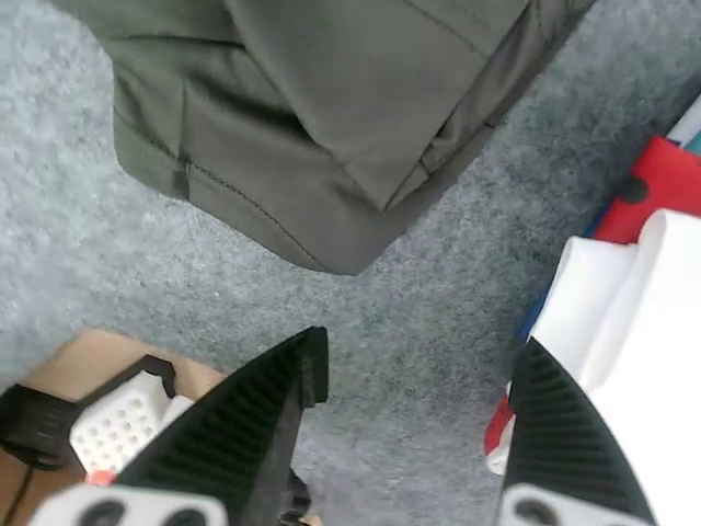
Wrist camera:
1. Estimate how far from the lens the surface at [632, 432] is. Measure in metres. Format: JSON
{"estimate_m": 0.161}
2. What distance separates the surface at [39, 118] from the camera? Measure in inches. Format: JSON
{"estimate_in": 7.5}
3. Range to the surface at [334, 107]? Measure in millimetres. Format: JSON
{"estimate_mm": 162}
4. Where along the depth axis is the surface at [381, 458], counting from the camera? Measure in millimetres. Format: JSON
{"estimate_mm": 247}
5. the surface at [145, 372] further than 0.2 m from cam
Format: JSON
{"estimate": true}
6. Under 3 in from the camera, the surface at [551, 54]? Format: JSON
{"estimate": false}
